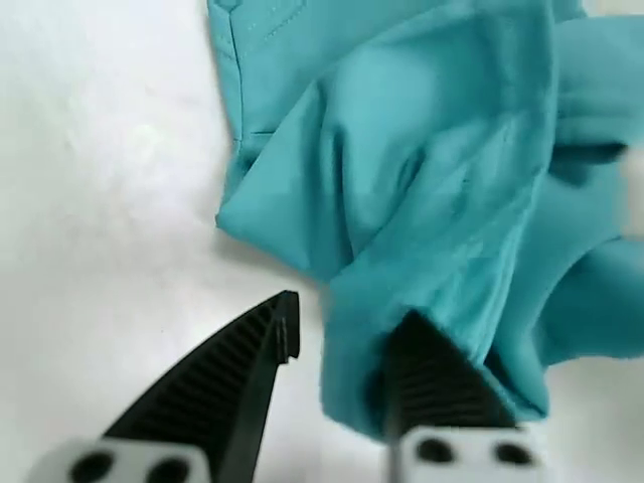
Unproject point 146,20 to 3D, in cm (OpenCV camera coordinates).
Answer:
(-6.7, -8.7, 18.7)

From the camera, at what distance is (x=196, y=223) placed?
201mm

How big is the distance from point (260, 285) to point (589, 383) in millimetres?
148

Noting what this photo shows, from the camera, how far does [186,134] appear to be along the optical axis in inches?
7.65

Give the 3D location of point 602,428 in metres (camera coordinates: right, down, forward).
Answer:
(0.128, 0.085, 0.201)

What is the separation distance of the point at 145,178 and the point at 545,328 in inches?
6.86

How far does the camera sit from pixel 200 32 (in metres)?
0.185

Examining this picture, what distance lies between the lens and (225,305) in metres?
0.207

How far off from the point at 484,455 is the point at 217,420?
46mm

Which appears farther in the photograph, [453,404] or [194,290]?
[194,290]

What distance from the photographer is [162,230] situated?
8.03 inches

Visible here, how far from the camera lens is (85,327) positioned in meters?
0.219

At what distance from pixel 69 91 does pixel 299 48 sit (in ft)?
0.328

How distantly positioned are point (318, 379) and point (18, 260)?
0.152m

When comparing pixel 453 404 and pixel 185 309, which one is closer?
pixel 453 404

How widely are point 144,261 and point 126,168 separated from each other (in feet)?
0.137

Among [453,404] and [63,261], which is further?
[63,261]

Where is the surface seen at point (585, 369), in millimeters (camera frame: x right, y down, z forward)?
(117, 57, 196)

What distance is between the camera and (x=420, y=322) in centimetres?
11.7

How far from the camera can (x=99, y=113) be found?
196 millimetres

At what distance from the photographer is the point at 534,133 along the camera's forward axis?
0.139 metres
